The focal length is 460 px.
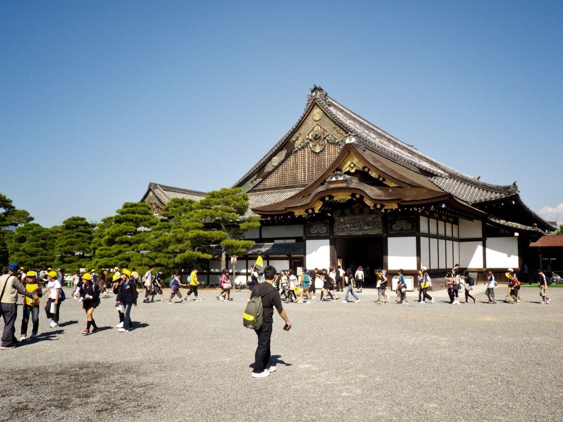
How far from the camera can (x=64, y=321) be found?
1568 cm

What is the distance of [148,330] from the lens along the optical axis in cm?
1320

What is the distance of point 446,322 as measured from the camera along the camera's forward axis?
1401cm

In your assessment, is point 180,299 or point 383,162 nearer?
point 180,299

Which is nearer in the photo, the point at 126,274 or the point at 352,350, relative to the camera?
the point at 352,350

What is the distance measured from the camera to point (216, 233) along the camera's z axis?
99.7ft

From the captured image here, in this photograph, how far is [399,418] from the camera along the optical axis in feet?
18.8

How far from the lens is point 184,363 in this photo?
29.0 feet

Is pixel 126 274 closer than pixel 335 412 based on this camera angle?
No

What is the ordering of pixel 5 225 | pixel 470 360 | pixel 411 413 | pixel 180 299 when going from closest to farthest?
1. pixel 411 413
2. pixel 470 360
3. pixel 180 299
4. pixel 5 225

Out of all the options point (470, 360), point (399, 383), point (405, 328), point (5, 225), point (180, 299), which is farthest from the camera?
point (5, 225)

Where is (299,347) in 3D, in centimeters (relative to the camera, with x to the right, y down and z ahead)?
(39, 303, 1027)

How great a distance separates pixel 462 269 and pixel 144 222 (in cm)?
2384

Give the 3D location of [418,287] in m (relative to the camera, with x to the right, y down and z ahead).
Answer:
(7.64, 4.28, 25.87)

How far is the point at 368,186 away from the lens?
2695 centimetres

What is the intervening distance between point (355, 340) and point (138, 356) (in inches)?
196

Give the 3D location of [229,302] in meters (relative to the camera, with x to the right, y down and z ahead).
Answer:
(-2.45, 4.35, 21.95)

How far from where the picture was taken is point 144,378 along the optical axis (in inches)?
306

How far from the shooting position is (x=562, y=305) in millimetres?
18667

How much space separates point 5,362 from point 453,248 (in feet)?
92.9

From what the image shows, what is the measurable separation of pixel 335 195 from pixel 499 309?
39.4ft

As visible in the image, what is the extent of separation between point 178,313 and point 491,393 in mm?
12828

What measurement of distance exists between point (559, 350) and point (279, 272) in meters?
22.6
